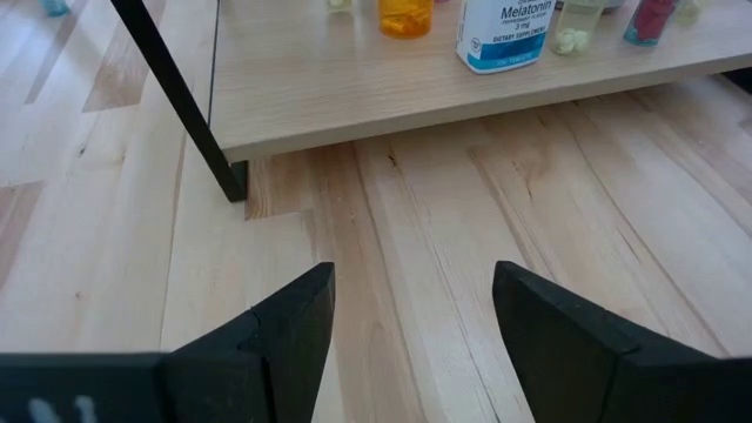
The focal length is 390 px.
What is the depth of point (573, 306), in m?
0.077
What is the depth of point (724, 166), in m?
0.254
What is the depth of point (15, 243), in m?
0.236
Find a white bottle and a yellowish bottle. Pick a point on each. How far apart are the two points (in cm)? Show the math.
White bottle: pixel (502, 29), depth ≈ 21.8 cm
Yellowish bottle: pixel (405, 22), depth ≈ 27.1 cm
Gap across the image ≈ 6.0 cm
Depth gap = 27.1 - 21.8 = 5.3 cm
Total distance = √(gap across the image² + depth gap²) = √(6.0² + 5.3²) = 8.0 cm
